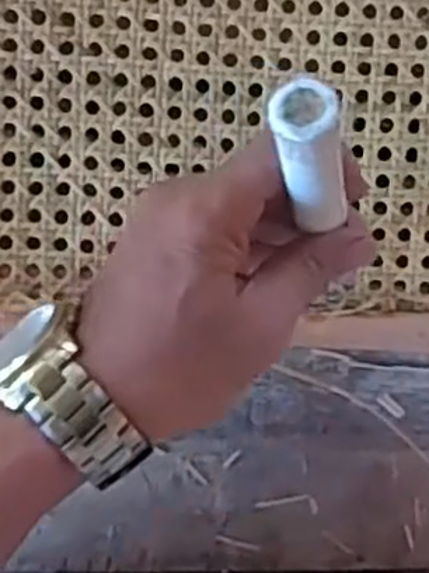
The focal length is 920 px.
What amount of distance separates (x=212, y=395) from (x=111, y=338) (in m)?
0.042

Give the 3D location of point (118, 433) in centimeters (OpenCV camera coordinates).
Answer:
(-3.2, 4.9, 32.7)

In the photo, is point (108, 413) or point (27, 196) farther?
point (27, 196)

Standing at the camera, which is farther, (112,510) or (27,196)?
(112,510)

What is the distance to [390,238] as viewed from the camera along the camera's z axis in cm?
46.3

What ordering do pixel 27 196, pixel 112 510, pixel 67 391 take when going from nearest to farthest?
1. pixel 67 391
2. pixel 27 196
3. pixel 112 510

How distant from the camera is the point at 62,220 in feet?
1.531

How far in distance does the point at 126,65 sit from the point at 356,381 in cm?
21.3

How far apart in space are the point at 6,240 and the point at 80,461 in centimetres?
17.6

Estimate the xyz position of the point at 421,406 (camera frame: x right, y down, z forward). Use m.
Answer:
(0.117, 0.067, 0.522)

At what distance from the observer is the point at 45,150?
0.458m

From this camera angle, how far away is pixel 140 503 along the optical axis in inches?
24.30

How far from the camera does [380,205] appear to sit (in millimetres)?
459

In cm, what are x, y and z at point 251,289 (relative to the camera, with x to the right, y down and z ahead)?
(1.4, 0.1, 35.1)

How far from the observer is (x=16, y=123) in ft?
1.492

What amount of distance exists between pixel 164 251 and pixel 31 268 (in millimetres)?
156

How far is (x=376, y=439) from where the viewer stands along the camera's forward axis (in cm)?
52.4

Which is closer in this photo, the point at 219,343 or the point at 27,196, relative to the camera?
the point at 219,343

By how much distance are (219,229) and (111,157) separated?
0.144 m

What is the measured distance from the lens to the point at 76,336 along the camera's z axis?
33.8cm

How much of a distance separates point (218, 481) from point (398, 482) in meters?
0.118

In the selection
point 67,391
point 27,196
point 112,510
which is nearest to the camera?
point 67,391

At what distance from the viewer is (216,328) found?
33.5 centimetres
